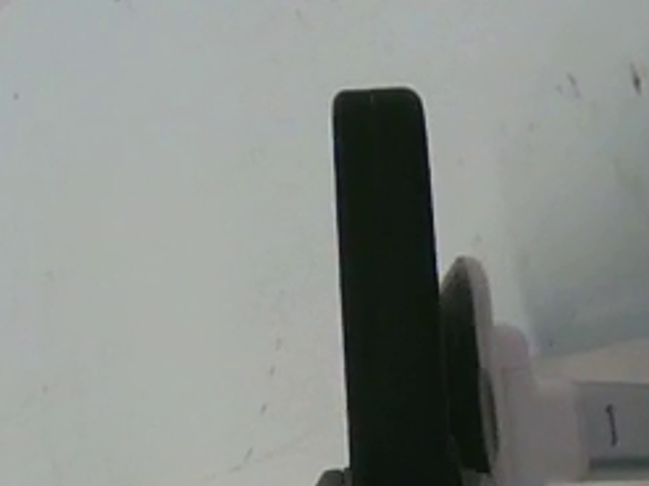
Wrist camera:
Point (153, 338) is 0.0 centimeters above the table.
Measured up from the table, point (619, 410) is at 7.1 centimeters.
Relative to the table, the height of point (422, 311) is 17.3 centimeters.
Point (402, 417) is 17.5 centimeters above the table.
